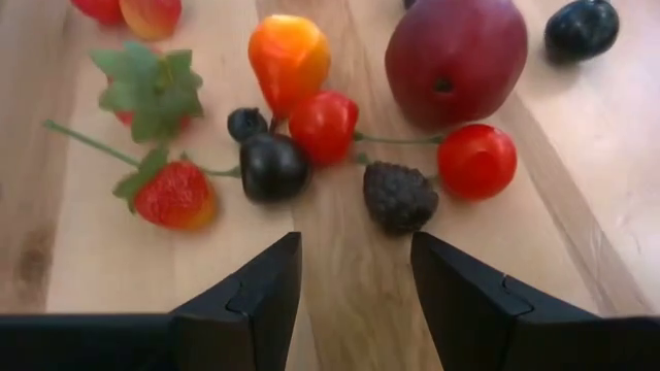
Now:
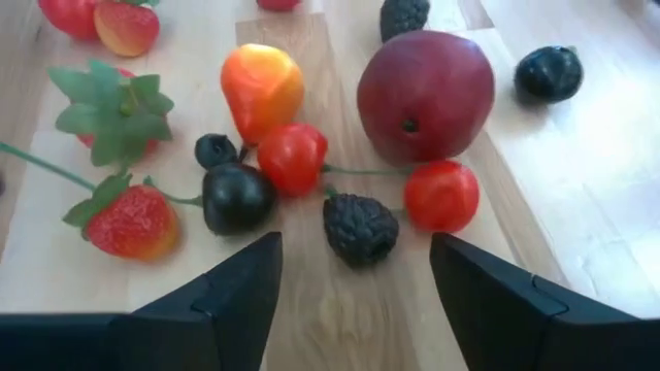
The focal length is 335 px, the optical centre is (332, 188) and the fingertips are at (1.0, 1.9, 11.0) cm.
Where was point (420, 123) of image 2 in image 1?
[452, 83]
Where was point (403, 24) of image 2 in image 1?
out of view
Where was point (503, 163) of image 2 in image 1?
[535, 123]
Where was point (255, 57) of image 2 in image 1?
[281, 27]
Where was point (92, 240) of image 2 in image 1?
[139, 212]
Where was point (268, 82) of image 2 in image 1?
[296, 52]
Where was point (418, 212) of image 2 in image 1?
[453, 179]
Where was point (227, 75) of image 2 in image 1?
[254, 48]
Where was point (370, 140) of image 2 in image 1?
[399, 106]
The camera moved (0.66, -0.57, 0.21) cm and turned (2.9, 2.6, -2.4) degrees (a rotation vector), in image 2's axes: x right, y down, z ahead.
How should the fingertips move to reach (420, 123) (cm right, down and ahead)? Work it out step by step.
Same point in image 1: (452, 83)
Lens distortion: small, but there's too little parallax to triangulate reliably
Depth by eye ~ 10.7 cm
Right of the camera = (x - centre x) * depth / focal length = (420 - 332) * 10.7 / 335 = 2.8 cm
Down from the camera = (y - centre y) * depth / focal length = (123 - 188) * 10.7 / 335 = -2.1 cm
Offset = (right, down, depth) - fingertips = (2.8, -2.1, 10.7) - (1.0, 1.9, 11.0) = (1.8, -4.0, -0.3) cm
Between the fingers? no
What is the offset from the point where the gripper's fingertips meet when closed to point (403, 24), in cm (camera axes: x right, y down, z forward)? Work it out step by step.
Same point in image 1: out of view, so can't triangulate
Depth by eye ~ 15.7 cm
Right of the camera = (x - centre x) * depth / focal length = (403 - 332) * 15.7 / 335 = 3.3 cm
Down from the camera = (y - centre y) * depth / focal length = (24 - 188) * 15.7 / 335 = -7.7 cm
Offset = (right, down, depth) - fingertips = (3.3, -7.7, 15.7) - (1.0, 1.9, 11.0) = (2.3, -9.6, 4.7) cm
Between the fingers? no
